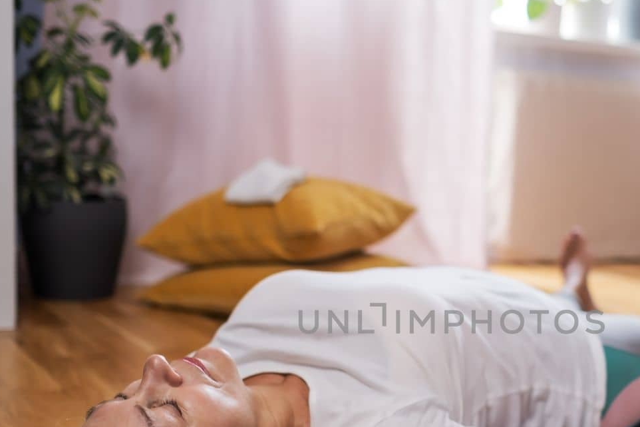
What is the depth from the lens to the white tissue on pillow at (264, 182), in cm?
239.5
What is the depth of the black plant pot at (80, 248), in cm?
243.2
